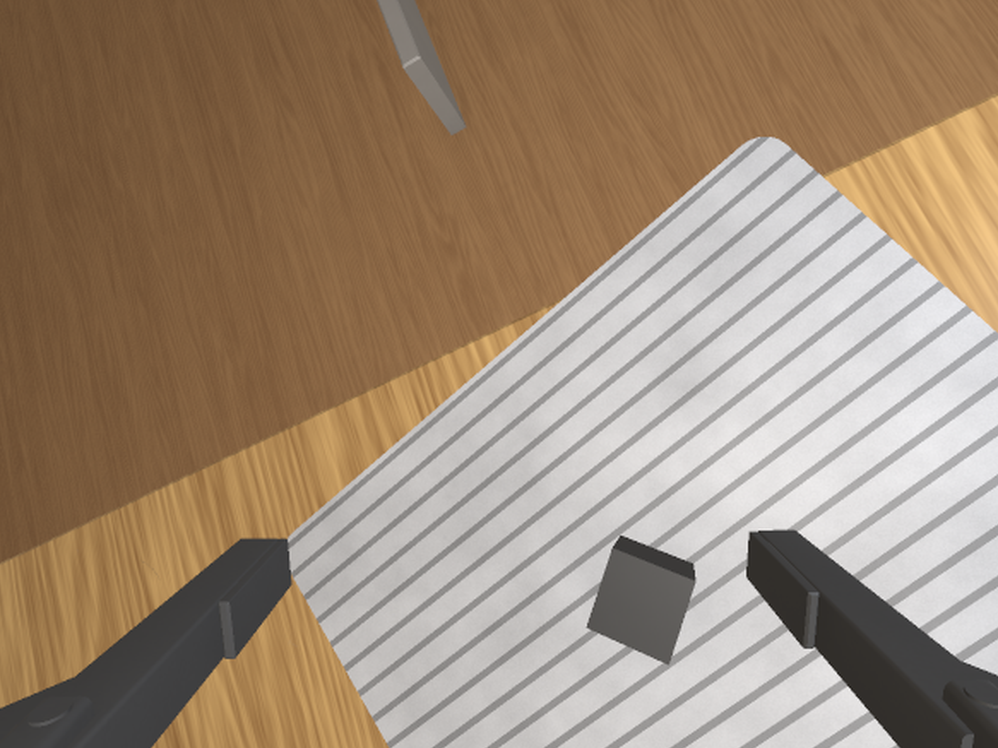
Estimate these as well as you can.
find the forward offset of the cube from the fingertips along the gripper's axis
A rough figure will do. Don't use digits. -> eight centimetres
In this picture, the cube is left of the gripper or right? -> right
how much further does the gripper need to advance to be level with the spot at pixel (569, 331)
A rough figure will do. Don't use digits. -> sixteen centimetres
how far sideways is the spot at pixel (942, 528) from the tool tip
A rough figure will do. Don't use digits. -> eighteen centimetres to the right
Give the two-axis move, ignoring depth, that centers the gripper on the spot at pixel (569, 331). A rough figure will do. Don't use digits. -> three centimetres to the right; four centimetres up
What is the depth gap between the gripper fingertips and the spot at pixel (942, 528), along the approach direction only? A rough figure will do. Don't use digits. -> nine centimetres
